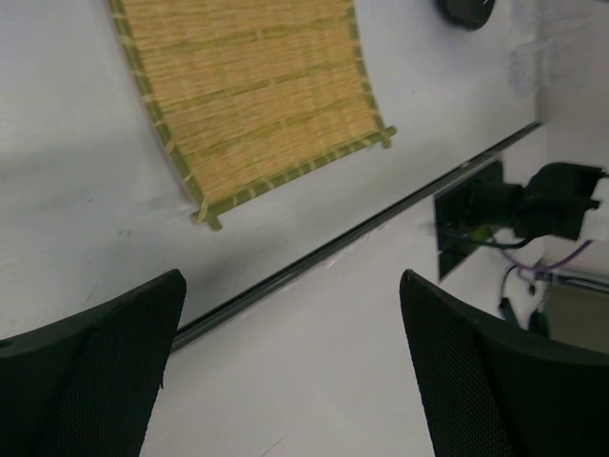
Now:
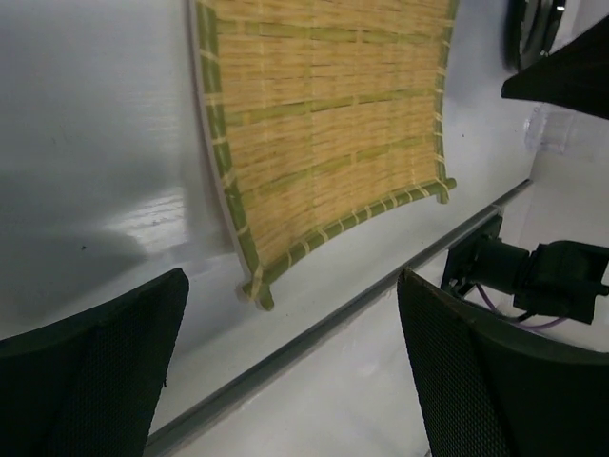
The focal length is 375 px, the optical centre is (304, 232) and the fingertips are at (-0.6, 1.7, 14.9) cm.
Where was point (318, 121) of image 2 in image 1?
[241, 101]
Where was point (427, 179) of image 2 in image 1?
[367, 131]
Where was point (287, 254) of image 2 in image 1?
[233, 196]
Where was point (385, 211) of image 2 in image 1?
[330, 162]
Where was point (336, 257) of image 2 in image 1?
[295, 204]
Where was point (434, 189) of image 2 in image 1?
[375, 138]
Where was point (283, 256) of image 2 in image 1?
[228, 197]
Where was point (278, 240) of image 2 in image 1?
[223, 186]
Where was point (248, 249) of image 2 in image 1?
[194, 191]
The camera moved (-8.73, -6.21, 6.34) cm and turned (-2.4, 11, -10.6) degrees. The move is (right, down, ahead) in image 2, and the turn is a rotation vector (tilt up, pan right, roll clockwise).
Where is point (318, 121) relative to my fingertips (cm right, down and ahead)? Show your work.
Same point in image 1: (241, 101)
Lens distortion: small
Without the rotation = (241, 101) rotated by (2.4, -11, 10.6) degrees = (191, 60)
Disparity in x = 191 - 318 = -127 px
Pixels from centre = 191 - 304 = -113 px
Depth = (focal length × move right - pixels from centre × move ahead) / disparity = (375 × (-8.73) - (-113) × 6.34) / (-127) = (-3273.75 - (-716.42)) / (-127) = -2557.33 / (-127) = 20.1 cm
Right of the camera = (x - centre x) × depth / focal length = (318 - 304) × 20.1 / 375 = 0.8 cm
Down from the camera = (y - centre y) × depth / focal length = (121 - 232) × 20.1 / 375 = -5.9 cm
Offset = (right, down, depth) - fingertips = (0.8, -5.9, 20.1) - (-0.6, 1.7, 14.9) = (1.4, -7.6, 5.2) cm
Between the fingers? no
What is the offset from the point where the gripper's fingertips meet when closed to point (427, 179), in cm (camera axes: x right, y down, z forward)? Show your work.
Same point in image 1: (367, 131)
Lens distortion: small
Without the rotation = (367, 131) rotated by (2.4, -11, 10.6) degrees = (314, 123)
Disparity in x = 314 - 427 = -113 px
Pixels from centre = 314 - 304 = 10 px
Depth = (focal length × move right - pixels from centre × move ahead) / disparity = (375 × (-8.73) - 10 × 6.34) / (-113) = (-3273.75 - 63.4) / (-113) = -3337.15 / (-113) = 29.5 cm
Right of the camera = (x - centre x) × depth / focal length = (427 - 304) × 29.5 / 375 = 9.7 cm
Down from the camera = (y - centre y) × depth / focal length = (179 - 232) × 29.5 / 375 = -4.2 cm
Offset = (right, down, depth) - fingertips = (9.7, -4.2, 29.5) - (-0.6, 1.7, 14.9) = (10.3, -5.9, 14.6) cm
Between the fingers? no
